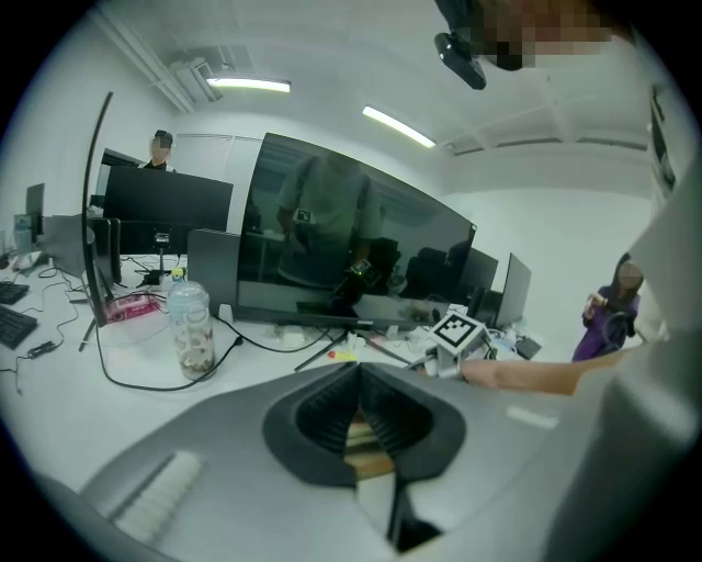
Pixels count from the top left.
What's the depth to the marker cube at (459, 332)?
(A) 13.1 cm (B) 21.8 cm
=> (B)
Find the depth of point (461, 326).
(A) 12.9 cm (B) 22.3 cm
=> (B)
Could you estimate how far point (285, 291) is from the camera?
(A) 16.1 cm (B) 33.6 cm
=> (B)
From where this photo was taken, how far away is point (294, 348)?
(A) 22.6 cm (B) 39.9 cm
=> (B)
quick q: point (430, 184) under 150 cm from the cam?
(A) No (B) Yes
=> (A)
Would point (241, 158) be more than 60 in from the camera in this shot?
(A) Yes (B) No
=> (A)
